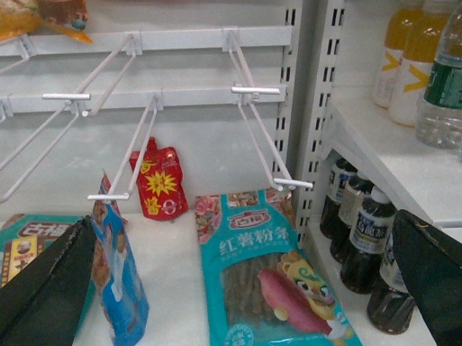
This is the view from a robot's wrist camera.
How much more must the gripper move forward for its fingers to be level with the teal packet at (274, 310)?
24.0 centimetres
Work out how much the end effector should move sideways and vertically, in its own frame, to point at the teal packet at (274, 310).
Right 8.4 centimetres; down 36.8 centimetres
